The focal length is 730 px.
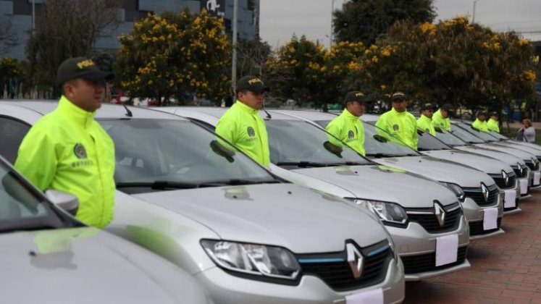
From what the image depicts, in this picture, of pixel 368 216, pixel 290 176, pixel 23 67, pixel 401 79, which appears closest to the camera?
pixel 368 216

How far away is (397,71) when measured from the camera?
25.1 meters

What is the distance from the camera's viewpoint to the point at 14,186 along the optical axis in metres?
3.41

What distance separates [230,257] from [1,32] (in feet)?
128

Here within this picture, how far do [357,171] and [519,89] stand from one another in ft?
71.7

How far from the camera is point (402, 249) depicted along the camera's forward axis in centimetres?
548

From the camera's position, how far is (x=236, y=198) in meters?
4.36

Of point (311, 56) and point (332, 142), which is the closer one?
point (332, 142)

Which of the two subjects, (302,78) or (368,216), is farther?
(302,78)

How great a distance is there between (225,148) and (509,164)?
306 inches

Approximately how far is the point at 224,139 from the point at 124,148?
39.3 inches

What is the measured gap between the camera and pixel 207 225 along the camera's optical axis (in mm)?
3838

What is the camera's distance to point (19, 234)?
3055 mm

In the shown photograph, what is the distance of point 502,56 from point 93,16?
62.1 ft

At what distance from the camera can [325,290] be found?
3.79 meters

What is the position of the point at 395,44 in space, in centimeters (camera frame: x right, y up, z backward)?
(429, 368, -2486)

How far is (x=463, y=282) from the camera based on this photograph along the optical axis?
6.78 meters

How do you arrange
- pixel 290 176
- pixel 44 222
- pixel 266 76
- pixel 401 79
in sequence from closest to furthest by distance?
pixel 44 222 → pixel 290 176 → pixel 401 79 → pixel 266 76

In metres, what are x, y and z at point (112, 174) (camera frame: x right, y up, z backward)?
(-0.86, -0.12, -3.97)

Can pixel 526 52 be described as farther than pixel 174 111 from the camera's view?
Yes

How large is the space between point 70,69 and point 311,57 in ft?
90.2

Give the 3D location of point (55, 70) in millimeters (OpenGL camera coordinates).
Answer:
(-9384, 3555, -31703)

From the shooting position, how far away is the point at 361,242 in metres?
4.16
